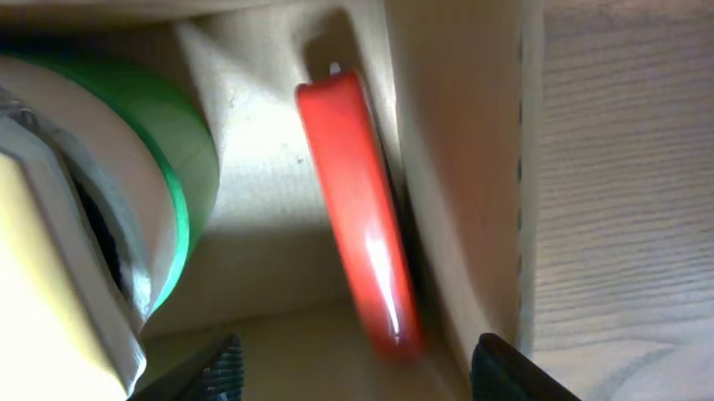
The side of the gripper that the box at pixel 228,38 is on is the left.
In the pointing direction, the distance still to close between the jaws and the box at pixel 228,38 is 8.7 centimetres.
